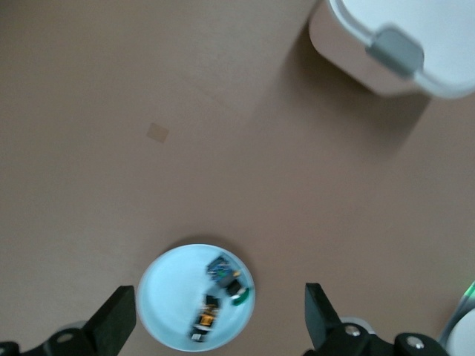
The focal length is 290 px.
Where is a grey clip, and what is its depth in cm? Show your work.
Location: (397, 50)
Edges: (374, 35), (422, 69)
Span in the image = √((422 − 374)² + (69 − 35)²) = 59 px
Real span ≈ 6.9 cm
Distance = focal length × real span ÷ span in the image = 290 × 6.9 ÷ 59 = 33.9 cm
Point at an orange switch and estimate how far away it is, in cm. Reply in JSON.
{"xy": [205, 320], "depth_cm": 45.4}
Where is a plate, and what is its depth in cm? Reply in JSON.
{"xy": [167, 297], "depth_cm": 47.4}
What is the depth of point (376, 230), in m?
0.507
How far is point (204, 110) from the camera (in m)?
0.453
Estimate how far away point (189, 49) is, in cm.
44.2
